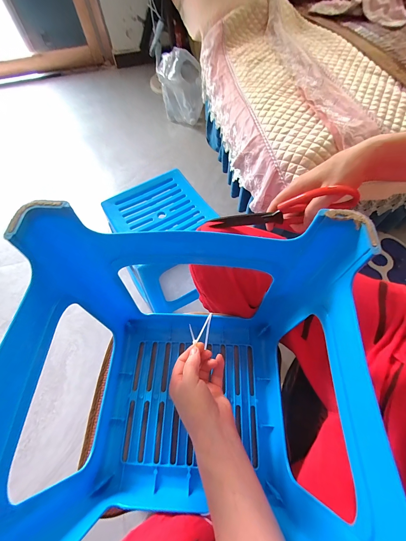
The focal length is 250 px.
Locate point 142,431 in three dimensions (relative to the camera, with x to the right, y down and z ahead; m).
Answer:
(-0.100, 0.265, 0.408)

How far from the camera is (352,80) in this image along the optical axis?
27.70 inches

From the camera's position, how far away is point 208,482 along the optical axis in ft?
0.843

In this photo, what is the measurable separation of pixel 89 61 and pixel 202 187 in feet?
4.994

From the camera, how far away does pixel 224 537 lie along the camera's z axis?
232 millimetres

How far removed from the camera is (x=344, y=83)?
0.695 m

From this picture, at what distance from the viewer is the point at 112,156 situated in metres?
1.306

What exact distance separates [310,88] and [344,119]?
14.3cm

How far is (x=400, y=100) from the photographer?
2.163 feet

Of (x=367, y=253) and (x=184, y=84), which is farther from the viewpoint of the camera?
(x=184, y=84)

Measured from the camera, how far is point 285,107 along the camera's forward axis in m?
0.668

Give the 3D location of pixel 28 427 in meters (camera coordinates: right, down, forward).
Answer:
(-0.505, 0.456, 0.716)

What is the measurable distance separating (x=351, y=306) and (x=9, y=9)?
2711 mm

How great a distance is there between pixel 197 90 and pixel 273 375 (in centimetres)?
134.1

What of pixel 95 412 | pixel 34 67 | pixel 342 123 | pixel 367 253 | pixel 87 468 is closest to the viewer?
pixel 367 253

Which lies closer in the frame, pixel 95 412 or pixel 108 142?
pixel 95 412

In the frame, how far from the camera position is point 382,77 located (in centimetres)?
71.7

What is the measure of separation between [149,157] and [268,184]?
36.39 inches

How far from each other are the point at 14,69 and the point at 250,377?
2467 mm

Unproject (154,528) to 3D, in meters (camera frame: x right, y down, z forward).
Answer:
(-0.058, 0.307, 0.293)

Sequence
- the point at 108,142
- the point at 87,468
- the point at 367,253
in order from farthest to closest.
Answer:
the point at 108,142, the point at 87,468, the point at 367,253

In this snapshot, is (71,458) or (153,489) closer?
(153,489)

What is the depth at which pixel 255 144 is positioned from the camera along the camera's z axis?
67.3cm
